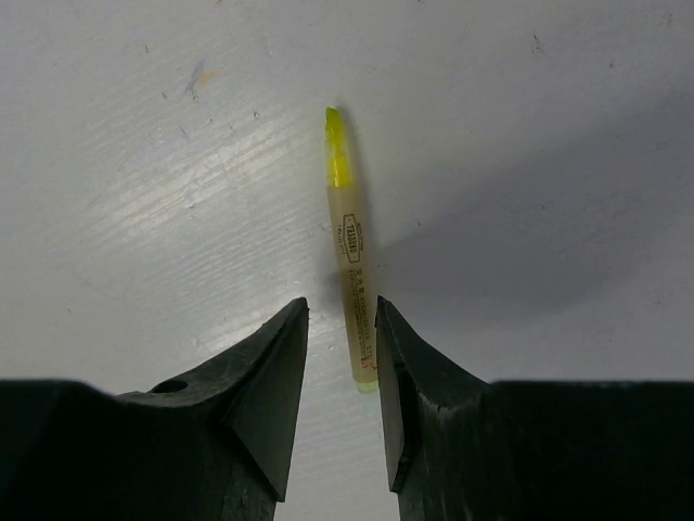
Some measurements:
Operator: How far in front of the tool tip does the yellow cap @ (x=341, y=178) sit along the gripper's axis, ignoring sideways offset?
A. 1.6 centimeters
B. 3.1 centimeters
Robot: B
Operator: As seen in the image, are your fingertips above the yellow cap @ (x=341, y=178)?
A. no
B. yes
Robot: A
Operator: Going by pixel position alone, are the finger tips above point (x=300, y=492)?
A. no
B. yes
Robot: B
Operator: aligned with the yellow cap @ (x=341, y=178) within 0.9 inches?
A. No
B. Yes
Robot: A
